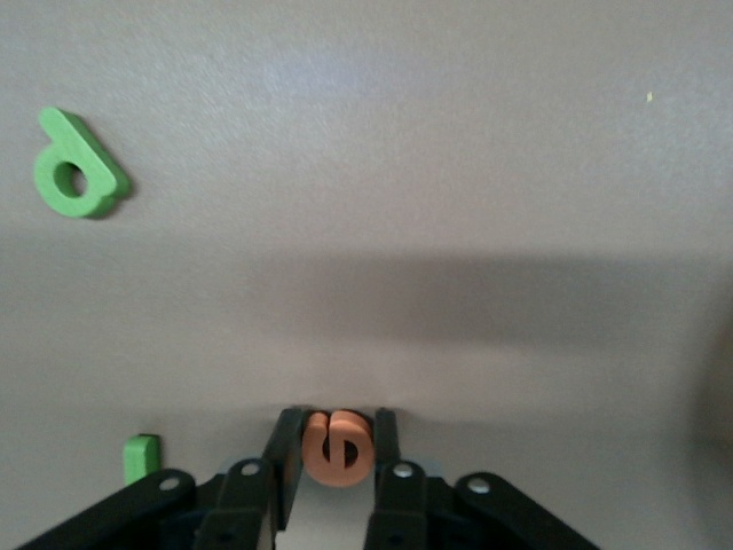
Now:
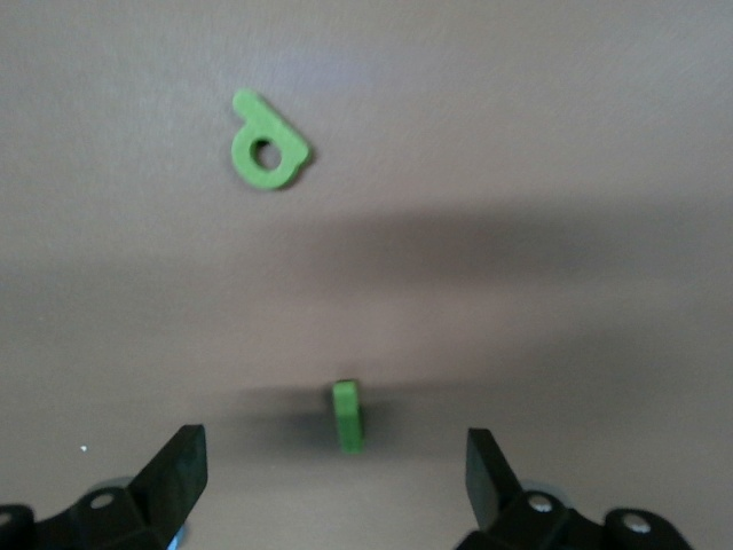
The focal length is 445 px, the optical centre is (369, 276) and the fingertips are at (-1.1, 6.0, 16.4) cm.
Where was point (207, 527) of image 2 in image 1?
out of view
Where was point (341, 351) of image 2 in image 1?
[144, 402]
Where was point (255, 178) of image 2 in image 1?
[57, 203]
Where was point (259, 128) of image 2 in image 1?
[65, 151]
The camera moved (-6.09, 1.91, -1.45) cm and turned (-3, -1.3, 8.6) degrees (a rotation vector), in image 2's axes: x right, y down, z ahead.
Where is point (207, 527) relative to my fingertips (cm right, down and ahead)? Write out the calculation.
Match in image 1: out of view, so can't triangulate
Depth: about 20.5 cm
Right of the camera = (x - centre x) * depth / focal length = (207 - 369) * 20.5 / 445 = -7.5 cm
Down from the camera = (y - centre y) * depth / focal length = (527 - 276) * 20.5 / 445 = 11.6 cm
From the fingertips = (right, down, depth) - fingertips = (-7.5, 11.6, 20.5) - (-1.1, 6.0, 16.4) = (-6.4, 5.6, 4.1) cm
Between the fingers? no
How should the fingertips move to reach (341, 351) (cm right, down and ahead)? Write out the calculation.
Match in image 1: (144, 402)
Lens distortion: small
With the camera's turn undone = (144, 402) rotated by (3, 1.3, -8.6) degrees = (179, 407)
Parallax in x = 179 - 341 = -162 px
Pixels from centre = 179 - 369 = -190 px
Depth = (focal length * move right - pixels from centre * move ahead) / parallax = (445 * (-6.09) - (-190) * (-1.45)) / (-162) = (-2710.05 - 275.5) / (-162) = -2985.55 / (-162) = 18.4 cm
Right of the camera = (x - centre x) * depth / focal length = (341 - 369) * 18.4 / 445 = -1.2 cm
Down from the camera = (y - centre y) * depth / focal length = (351 - 276) * 18.4 / 445 = 3.1 cm
From the fingertips = (right, down, depth) - fingertips = (-1.2, 3.1, 18.4) - (-1.1, 6.0, 16.4) = (-0.1, -2.9, 2.0) cm
Between the fingers? no
